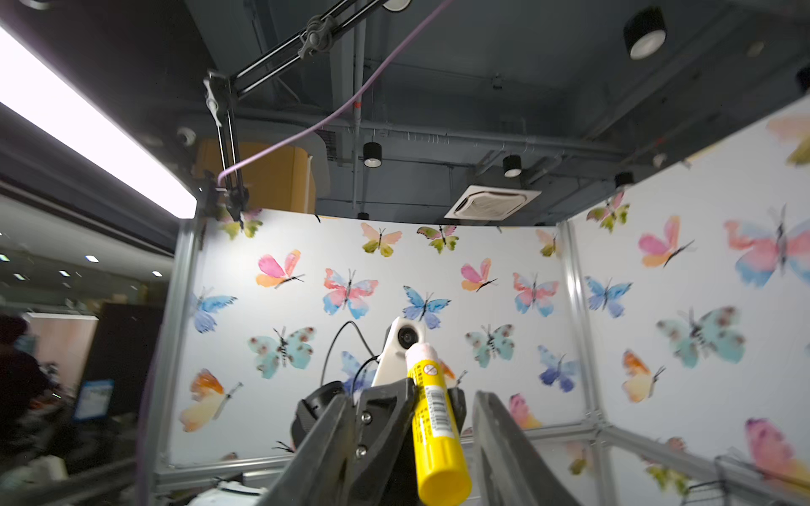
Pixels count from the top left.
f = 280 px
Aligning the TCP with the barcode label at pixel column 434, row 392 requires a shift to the right.
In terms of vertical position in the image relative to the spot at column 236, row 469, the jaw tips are further up.
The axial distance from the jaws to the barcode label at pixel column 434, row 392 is 5.0 cm.
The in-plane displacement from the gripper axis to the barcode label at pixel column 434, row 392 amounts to 1.5 cm right and 5.4 cm down.
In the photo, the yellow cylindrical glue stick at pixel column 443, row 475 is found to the right of the gripper.
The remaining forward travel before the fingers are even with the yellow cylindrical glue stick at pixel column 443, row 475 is 0.8 cm.
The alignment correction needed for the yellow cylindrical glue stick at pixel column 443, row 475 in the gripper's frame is 1.5 cm right and 5.0 cm down.
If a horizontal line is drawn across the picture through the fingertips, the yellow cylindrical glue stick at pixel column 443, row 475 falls below it.
